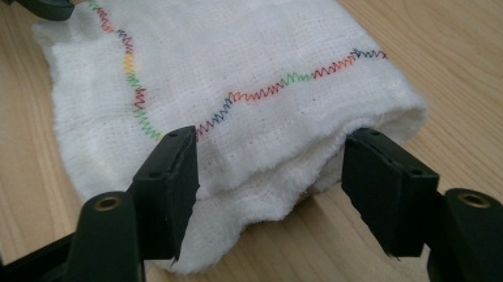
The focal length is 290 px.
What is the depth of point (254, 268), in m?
0.109
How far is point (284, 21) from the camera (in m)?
0.124
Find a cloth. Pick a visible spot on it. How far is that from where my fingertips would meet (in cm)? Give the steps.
Where the fingertips would meet: at (268, 141), depth ~ 11.2 cm
Cloth: at (244, 60), depth ~ 11.9 cm
Forward = object depth - fingertip depth = 11.9 - 11.2 = 0.7 cm
Right of the fingertips ~ -0.9 cm
Down from the fingertips ~ -3.3 cm
Straight-line distance = sqrt(forward**2 + right**2 + down**2) = sqrt(0.7**2 + (-0.9)**2 + (-3.3)**2) = 3.5 cm
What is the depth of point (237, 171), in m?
0.095
